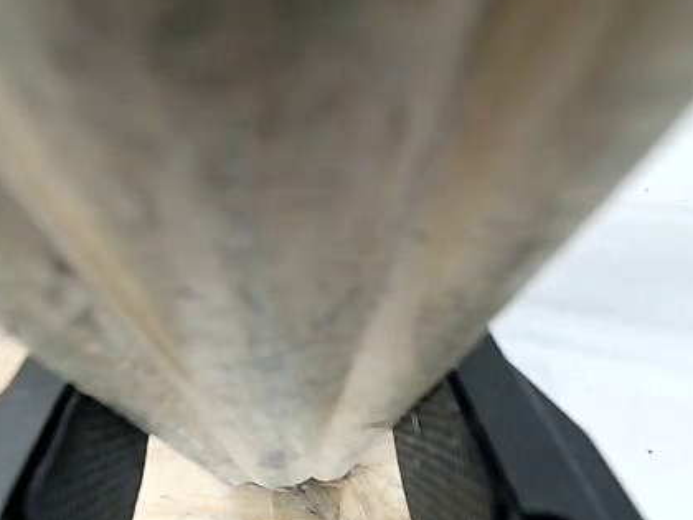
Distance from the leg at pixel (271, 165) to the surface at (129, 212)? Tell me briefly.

About 13 mm, straight-line.

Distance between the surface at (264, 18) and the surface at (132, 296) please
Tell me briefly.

Around 31 mm.

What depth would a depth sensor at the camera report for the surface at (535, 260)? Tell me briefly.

Approximately 51 mm.

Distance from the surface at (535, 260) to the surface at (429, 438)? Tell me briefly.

Estimated: 32 mm.

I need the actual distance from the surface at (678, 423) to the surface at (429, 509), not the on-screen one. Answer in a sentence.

They're about 141 mm apart.

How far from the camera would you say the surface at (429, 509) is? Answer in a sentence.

The camera is 70 mm from the surface at (429, 509).

